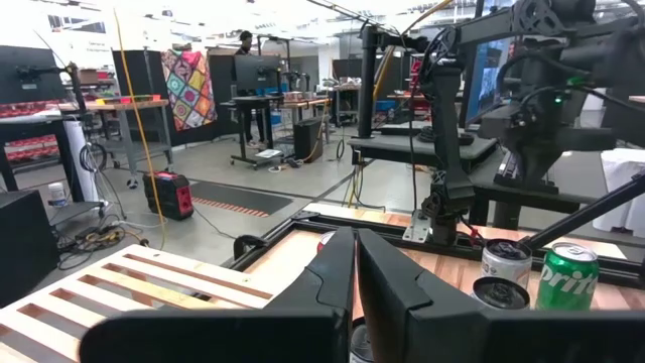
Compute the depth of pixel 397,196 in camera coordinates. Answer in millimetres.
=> 3384 millimetres
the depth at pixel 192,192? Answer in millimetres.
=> 3654 millimetres
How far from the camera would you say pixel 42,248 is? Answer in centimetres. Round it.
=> 216 centimetres
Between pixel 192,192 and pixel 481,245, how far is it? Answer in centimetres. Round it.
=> 347 centimetres
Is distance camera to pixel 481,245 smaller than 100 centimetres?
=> Yes
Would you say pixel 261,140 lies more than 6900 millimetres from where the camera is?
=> No
